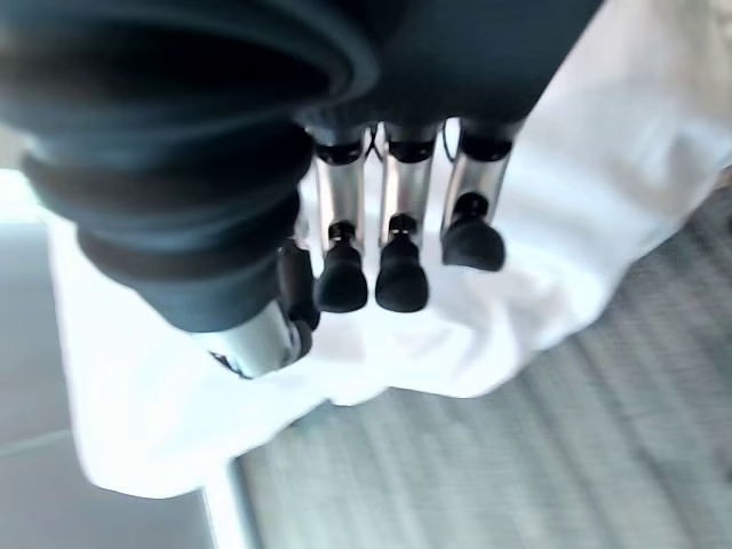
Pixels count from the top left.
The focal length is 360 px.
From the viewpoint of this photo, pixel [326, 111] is 8 centimeters away.
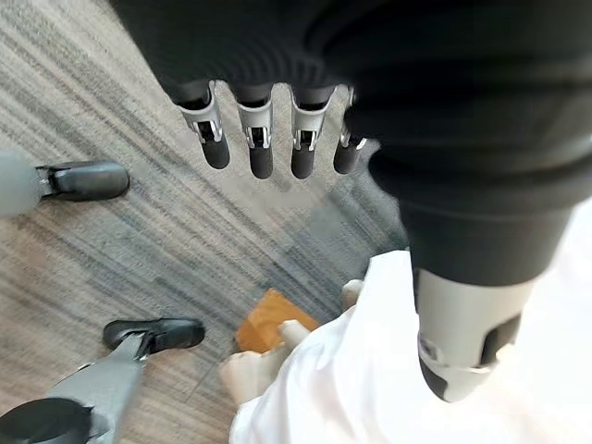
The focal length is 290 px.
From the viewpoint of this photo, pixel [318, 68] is 7 centimeters away.
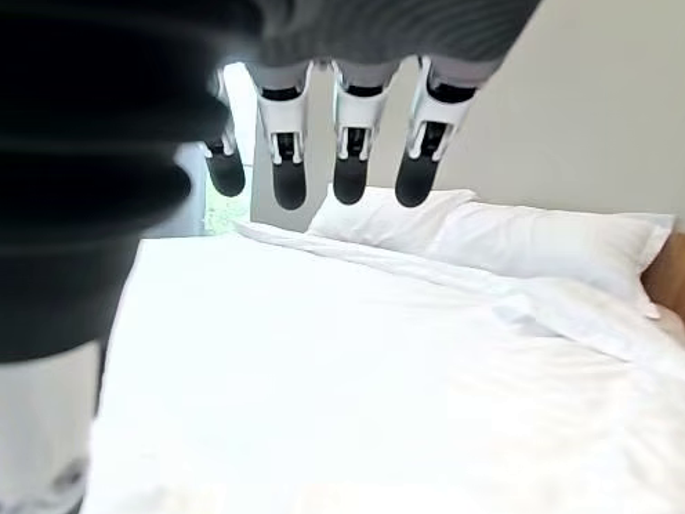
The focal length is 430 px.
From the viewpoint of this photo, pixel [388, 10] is 7 centimeters away.
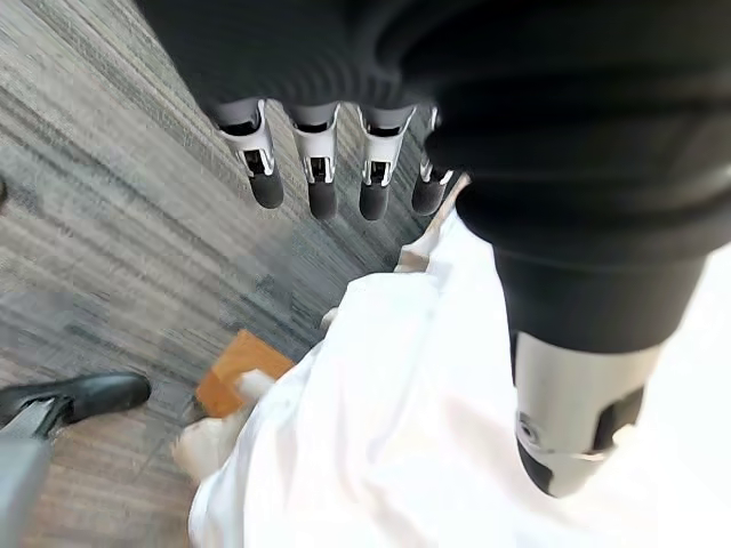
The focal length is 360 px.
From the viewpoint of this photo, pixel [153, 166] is 54 centimeters away.
